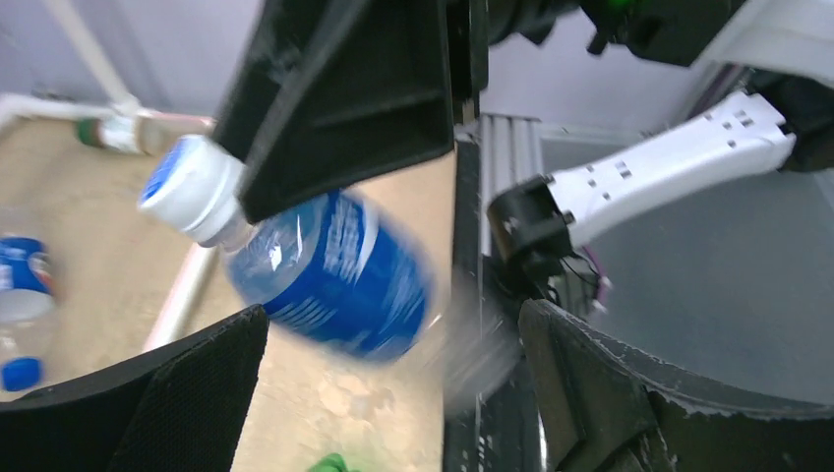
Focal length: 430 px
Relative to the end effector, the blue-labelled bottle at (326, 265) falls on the left.
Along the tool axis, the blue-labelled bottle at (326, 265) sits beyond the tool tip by 1.5 centimetres.
